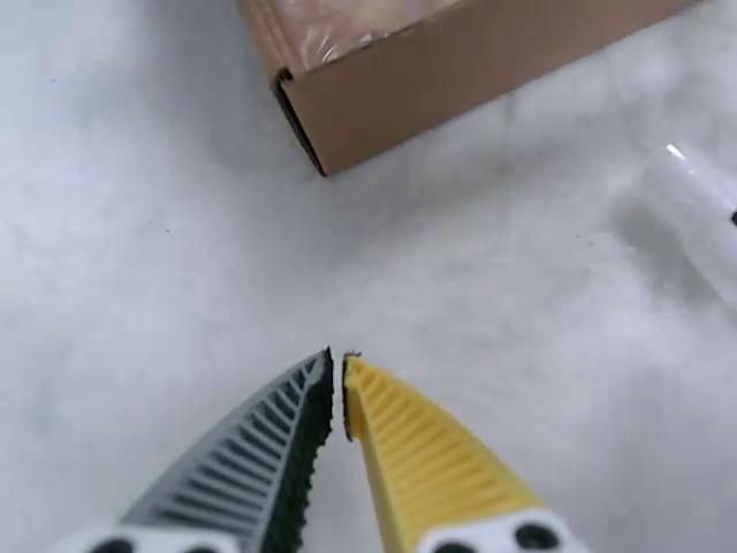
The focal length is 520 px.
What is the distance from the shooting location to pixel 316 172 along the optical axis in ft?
0.561

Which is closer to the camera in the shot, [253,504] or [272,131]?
[253,504]

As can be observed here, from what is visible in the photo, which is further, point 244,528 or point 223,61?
point 223,61

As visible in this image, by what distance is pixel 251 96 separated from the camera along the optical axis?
0.588 ft

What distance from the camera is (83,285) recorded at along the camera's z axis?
173 millimetres

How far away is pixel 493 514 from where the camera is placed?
84 mm

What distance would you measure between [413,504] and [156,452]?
0.099 meters

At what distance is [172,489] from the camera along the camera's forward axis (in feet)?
0.288

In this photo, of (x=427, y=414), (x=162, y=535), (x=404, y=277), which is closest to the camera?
(x=162, y=535)

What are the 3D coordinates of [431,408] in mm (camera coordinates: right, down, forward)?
(13, 28, 112)

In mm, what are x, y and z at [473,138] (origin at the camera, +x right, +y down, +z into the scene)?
(33, -45, 166)

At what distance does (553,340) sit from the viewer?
0.148 m

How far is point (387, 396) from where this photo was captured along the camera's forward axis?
118mm

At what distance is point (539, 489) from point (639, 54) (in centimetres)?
13.6

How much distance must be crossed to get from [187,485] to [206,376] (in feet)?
0.240

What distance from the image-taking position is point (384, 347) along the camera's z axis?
154mm

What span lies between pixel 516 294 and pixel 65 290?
0.146 metres

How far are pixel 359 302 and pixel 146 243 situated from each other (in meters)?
0.075

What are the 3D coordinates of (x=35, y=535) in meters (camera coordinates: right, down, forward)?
(-0.100, 0.076, 0.154)

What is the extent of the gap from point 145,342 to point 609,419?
0.455 feet

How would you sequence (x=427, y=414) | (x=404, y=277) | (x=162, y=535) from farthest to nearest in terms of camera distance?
(x=404, y=277) → (x=427, y=414) → (x=162, y=535)

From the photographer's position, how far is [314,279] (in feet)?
0.532

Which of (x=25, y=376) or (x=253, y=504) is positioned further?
(x=25, y=376)
